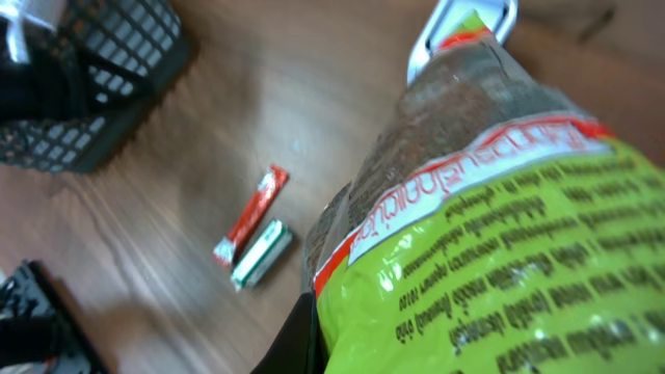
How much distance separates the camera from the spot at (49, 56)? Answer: 318 mm
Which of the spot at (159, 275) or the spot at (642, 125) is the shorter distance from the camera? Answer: the spot at (642, 125)
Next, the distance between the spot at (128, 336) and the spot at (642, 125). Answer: 716 mm
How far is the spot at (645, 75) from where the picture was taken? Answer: 400 mm
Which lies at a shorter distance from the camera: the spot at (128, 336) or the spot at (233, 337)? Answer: the spot at (233, 337)
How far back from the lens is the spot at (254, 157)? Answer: 509 mm
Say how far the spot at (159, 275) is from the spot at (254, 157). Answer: 223 mm
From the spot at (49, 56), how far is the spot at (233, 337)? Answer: 385 mm
